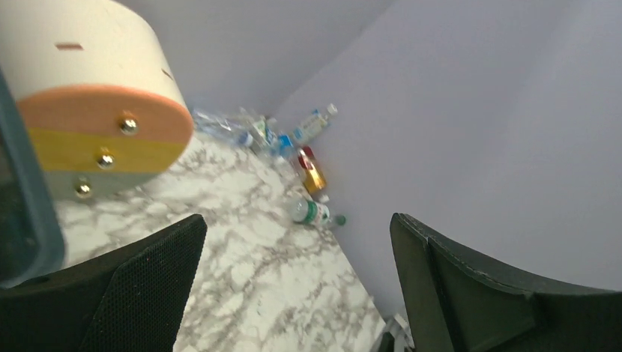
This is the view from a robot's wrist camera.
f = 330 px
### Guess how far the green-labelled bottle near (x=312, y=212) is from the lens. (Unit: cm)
I'd say 86.8 cm.

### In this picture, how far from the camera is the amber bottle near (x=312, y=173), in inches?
It's roughly 39.2 in from the lens.

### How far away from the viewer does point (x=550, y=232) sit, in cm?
Roughly 75.1 cm from the viewpoint.

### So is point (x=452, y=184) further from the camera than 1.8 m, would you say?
no

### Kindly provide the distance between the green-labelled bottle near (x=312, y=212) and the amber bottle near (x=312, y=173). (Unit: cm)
About 16.5 cm, straight-line.

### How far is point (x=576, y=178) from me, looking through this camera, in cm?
71.3 cm or so.

